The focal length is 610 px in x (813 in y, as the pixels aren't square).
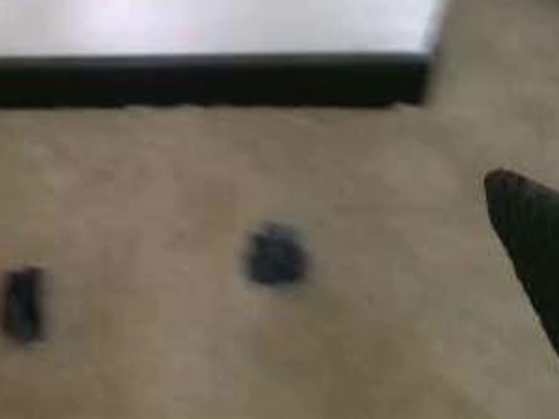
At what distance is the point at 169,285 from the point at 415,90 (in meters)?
0.29

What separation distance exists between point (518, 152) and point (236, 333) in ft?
1.05

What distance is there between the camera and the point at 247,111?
618mm

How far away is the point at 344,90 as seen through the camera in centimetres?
62.4

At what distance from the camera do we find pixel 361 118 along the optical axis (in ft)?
2.08

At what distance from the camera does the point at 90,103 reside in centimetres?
58.9

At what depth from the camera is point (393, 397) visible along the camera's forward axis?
0.50 meters

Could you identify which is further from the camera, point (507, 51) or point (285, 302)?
point (507, 51)

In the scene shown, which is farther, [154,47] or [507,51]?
[507,51]

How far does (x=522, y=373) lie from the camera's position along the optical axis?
0.52 m

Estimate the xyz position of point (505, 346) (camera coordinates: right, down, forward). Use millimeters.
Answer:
(178, 82, 532)

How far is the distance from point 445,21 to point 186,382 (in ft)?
1.43

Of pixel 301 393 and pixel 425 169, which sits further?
pixel 425 169

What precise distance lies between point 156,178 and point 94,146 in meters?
0.07

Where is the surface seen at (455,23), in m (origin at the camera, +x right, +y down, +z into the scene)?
(0.192, -0.156, 0.715)

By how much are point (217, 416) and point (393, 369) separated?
14.3 cm

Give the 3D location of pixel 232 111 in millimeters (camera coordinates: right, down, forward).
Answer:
(-49, -75, 615)

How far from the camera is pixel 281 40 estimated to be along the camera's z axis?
22.95 inches

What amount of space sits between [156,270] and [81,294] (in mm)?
66

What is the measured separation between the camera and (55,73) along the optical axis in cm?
56.2

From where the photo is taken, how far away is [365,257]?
55.8 cm
